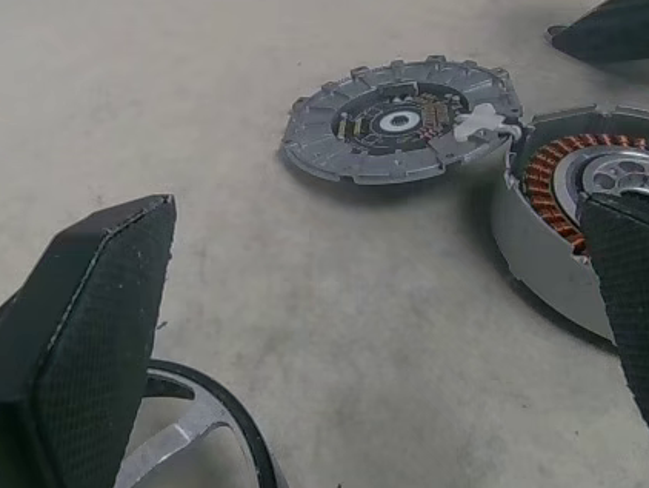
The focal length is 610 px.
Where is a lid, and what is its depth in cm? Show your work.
Pixel: (379, 127)
Endpoints: (283, 144), (517, 99)
Span in the image = sqrt((517 - 283)^2 + (144 - 99)^2) = 238 px
True span ≈ 8.0 cm
Distance from the camera = focal length * true span / span in the image = 610 * 8.0 / 238 = 20.5 cm
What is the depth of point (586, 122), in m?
0.20
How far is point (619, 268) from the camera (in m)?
0.09
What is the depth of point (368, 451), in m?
0.13
